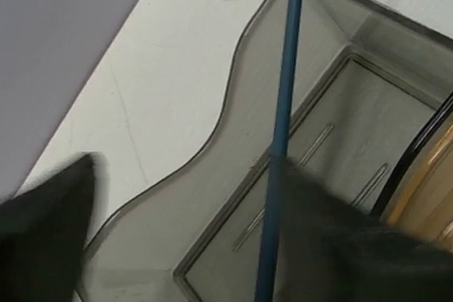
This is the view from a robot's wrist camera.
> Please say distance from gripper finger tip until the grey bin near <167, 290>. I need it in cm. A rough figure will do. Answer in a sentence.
I'd put it at 10 centimeters.
